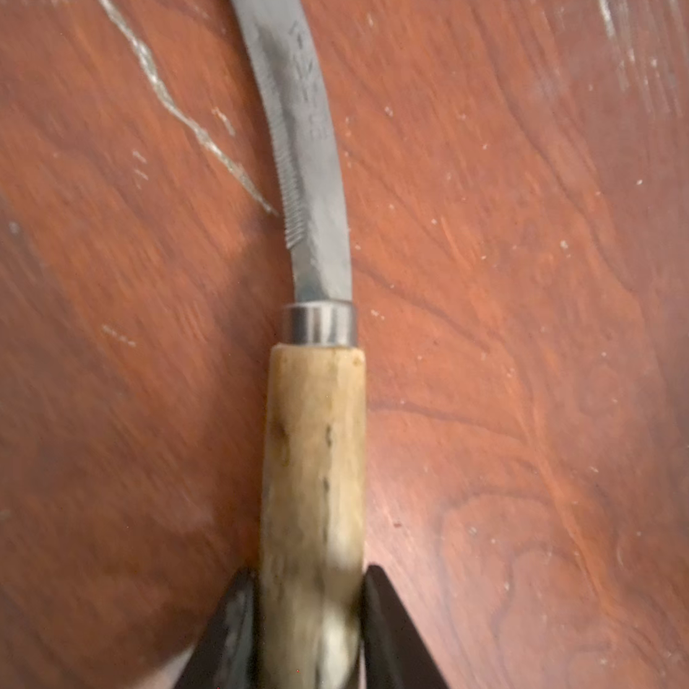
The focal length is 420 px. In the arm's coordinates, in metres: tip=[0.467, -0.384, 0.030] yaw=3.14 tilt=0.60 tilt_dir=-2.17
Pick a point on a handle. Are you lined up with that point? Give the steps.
Handle: at (315, 439)
Going straight down, the gripper lands at: (312, 581)
Gap right in the picture: about -0.004 m
Gap up in the picture: about 0.032 m
Picture right, in the arm's axes = (cos(yaw), sin(yaw)) = (cos(3.14), sin(3.14)) = (-1.000, 0.002)
Picture up, in the arm's axes = (-sin(yaw), cos(yaw)) = (-0.002, -1.000)
Move = gap right * picture right + gap up * picture up = -0.004 * (-1.000, 0.002) + 0.032 * (-0.002, -1.000) = (0.004, -0.032) m
New position = tip + move = (0.467, -0.384) + (0.004, -0.032) = (0.471, -0.416) m
Distance to move = sqrt(0.004^2 + (-0.032)^2) = 0.032 m
Lined up (within 0.02 m)? 0.032 >= 0.02, so no
